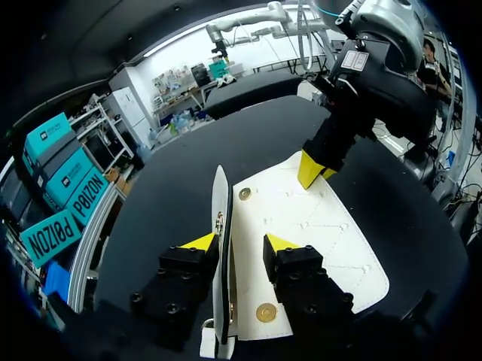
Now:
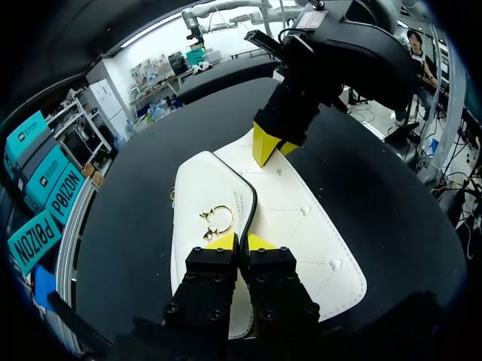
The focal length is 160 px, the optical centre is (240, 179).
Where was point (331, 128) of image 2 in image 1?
[360, 150]
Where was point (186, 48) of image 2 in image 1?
[208, 60]
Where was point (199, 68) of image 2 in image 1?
[224, 81]
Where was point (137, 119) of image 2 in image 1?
[160, 128]
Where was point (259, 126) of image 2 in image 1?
[308, 155]
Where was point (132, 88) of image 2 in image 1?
[155, 97]
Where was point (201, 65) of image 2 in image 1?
[225, 78]
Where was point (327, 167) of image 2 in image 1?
[357, 188]
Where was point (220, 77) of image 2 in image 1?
[246, 92]
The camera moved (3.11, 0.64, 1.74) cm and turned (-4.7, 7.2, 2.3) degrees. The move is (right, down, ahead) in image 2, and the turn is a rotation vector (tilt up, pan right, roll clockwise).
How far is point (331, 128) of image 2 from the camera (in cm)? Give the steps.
Same point in image 1: (360, 150)
Lens distortion: too large to triangulate
Depth by eye ≈ 23.7 cm
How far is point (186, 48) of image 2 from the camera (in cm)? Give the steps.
Same point in image 1: (208, 60)
Lens distortion: too large to triangulate
Depth by eye ≈ 324.2 cm
